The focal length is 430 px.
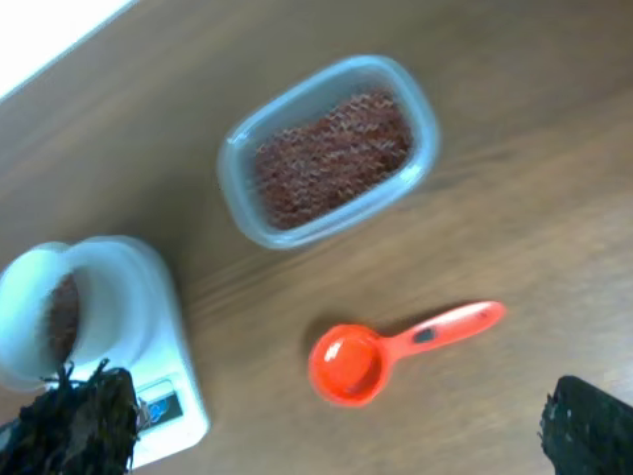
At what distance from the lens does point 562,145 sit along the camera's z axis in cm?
32.6

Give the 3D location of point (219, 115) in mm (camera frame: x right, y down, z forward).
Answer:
(-103, -131, 467)

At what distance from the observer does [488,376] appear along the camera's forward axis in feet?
1.036

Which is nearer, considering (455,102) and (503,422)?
(503,422)

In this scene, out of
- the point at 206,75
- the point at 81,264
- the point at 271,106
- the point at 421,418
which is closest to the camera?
the point at 421,418

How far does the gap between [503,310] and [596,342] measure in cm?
6.7

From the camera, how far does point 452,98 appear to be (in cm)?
36.9

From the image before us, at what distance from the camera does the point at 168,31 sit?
0.524 meters

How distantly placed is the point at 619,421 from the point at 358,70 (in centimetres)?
30.9

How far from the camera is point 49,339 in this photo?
1.407 ft

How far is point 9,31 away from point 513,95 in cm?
58.7

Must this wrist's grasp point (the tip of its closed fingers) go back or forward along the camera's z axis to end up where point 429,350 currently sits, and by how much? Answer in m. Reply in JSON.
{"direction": "forward", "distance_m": 0.241}

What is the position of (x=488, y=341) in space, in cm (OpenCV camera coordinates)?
(13.3, 8.0, 32.0)

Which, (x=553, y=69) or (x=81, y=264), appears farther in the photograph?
(x=81, y=264)

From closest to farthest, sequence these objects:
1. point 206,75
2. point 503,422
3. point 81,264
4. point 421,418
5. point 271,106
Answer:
1. point 503,422
2. point 421,418
3. point 271,106
4. point 81,264
5. point 206,75

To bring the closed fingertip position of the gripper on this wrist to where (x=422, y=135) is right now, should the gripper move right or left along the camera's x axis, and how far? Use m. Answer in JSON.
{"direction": "right", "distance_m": 0.068}

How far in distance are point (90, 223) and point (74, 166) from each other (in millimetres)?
83

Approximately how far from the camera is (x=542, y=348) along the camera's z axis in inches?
12.00

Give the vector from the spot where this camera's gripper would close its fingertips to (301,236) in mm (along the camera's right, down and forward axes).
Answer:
(-17, -35, 226)

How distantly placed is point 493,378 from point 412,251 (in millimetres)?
117

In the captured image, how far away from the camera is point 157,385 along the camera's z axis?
404mm

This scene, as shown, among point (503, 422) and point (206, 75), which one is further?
point (206, 75)

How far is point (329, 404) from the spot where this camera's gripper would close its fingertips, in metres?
0.285

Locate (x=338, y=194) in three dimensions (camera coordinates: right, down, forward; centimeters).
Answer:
(1.8, -3.4, 34.3)

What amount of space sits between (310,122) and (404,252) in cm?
13.6

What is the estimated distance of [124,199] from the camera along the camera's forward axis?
495mm

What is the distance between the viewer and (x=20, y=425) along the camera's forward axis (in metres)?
0.070
